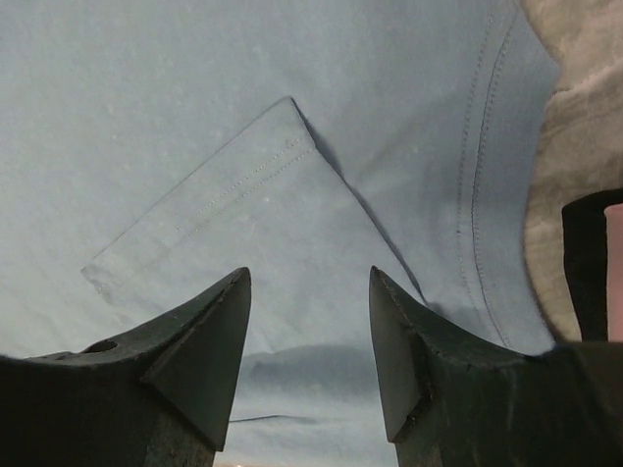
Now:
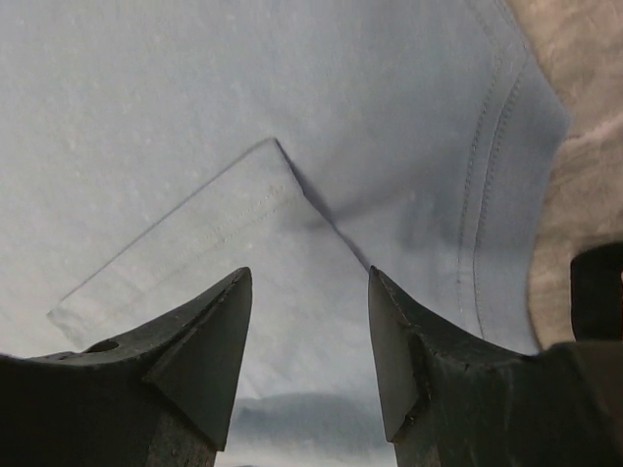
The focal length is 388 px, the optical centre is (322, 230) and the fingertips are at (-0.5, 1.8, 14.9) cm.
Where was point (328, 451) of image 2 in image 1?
[334, 395]
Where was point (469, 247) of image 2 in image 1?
[467, 197]
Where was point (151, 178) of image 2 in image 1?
[179, 137]
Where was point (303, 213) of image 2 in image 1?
[316, 166]
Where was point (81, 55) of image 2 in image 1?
[122, 25]
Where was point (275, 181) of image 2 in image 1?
[291, 136]
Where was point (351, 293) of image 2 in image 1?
[358, 244]
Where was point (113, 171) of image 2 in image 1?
[145, 132]
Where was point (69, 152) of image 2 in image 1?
[107, 116]
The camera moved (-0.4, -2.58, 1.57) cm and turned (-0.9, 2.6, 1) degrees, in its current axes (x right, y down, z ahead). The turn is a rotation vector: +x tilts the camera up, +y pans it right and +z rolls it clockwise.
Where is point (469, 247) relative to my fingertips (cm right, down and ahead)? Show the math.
Match in image 1: (467, 197)
Lens distortion: small
Without the rotation = (467, 197) rotated by (0.9, -2.6, -1) degrees = (447, 189)
Parallax in y = 189 - 247 = -58 px
Pixels from centre = 189 - 230 = -41 px
Depth = (focal length * move down - pixels from centre * move ahead) / parallax = (388 * (-2.58) - (-41) * 1.57) / (-58) = (-1001.04 - (-64.37)) / (-58) = -936.67 / (-58) = 16.1 cm
Right of the camera = (x - centre x) * depth / focal length = (469 - 322) * 16.1 / 388 = 6.1 cm
Down from the camera = (y - centre y) * depth / focal length = (247 - 230) * 16.1 / 388 = 0.7 cm
From the fingertips = (right, down, depth) - fingertips = (6.1, 0.7, 16.1) - (-0.5, 1.8, 14.9) = (6.6, -1.1, 1.2) cm
Between the fingers? no
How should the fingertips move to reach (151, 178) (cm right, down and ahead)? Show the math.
Match in image 1: (179, 137)
Lens distortion: small
Without the rotation = (179, 137) rotated by (0.9, -2.6, -1) degrees = (156, 131)
Parallax in y = 131 - 178 = -47 px
Pixels from centre = 131 - 230 = -99 px
Depth = (focal length * move down - pixels from centre * move ahead) / parallax = (388 * (-2.58) - (-99) * 1.57) / (-47) = (-1001.04 - (-155.43)) / (-47) = -845.61 / (-47) = 18.0 cm
Right of the camera = (x - centre x) * depth / focal length = (151 - 322) * 18.0 / 388 = -7.9 cm
Down from the camera = (y - centre y) * depth / focal length = (178 - 230) * 18.0 / 388 = -2.4 cm
From the fingertips = (right, down, depth) - fingertips = (-7.9, -2.4, 18.0) - (-0.5, 1.8, 14.9) = (-7.4, -4.2, 3.1) cm
Between the fingers? no
